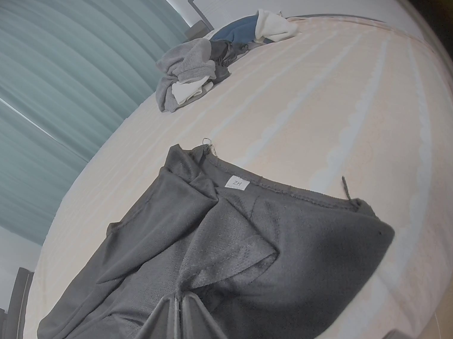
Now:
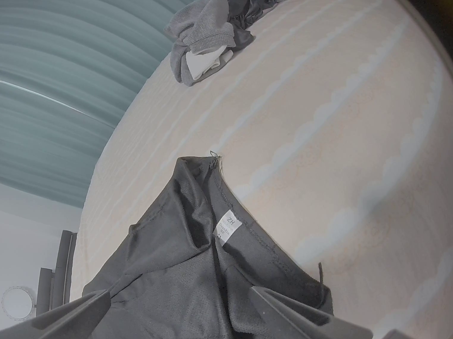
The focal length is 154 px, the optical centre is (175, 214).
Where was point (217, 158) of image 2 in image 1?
[209, 146]
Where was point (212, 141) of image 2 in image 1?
[201, 138]
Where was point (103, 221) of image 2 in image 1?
[70, 243]
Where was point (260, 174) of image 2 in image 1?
[254, 146]
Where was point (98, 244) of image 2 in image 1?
[61, 270]
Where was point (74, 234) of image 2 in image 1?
[31, 273]
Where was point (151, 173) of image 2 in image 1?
[134, 179]
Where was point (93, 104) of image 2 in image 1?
[70, 136]
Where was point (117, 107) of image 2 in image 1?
[93, 142]
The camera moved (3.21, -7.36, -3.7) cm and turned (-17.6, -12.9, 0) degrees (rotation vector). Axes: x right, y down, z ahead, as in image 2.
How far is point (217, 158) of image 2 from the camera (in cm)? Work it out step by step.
Match in image 1: (209, 146)
Lens distortion: small
Without the rotation = (209, 146) rotated by (17.6, 12.9, 0) degrees = (262, 67)
Disparity in y = 67 - 158 = -91 px
Pixels from centre = 67 - 214 = -147 px
Depth = (focal length · move down - pixels from centre · move ahead) / disparity = (154 · (-7.36) - (-147) · (-3.7)) / (-91) = (-1133.44 - 543.9) / (-91) = -1677.34 / (-91) = 18.4 cm
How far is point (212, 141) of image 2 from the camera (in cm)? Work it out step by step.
Match in image 1: (201, 138)
Lens distortion: too large to triangulate
Estimated depth ≈ 19.6 cm
